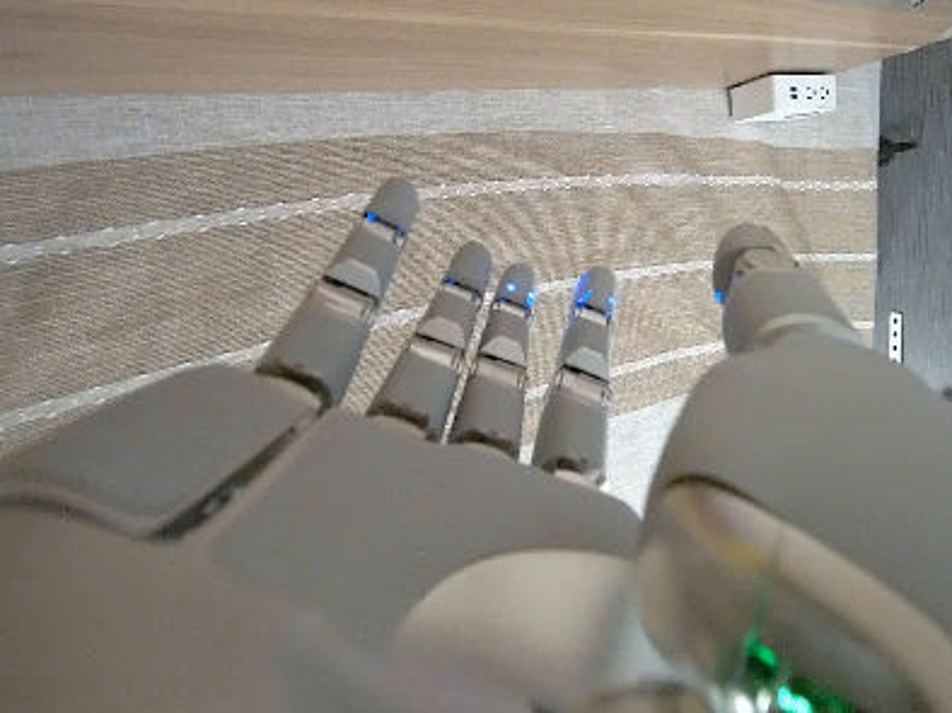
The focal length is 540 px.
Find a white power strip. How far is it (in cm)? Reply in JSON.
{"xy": [786, 95], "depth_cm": 72.9}
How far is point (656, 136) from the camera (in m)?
0.705
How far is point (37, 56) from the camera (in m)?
0.339
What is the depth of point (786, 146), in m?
0.835
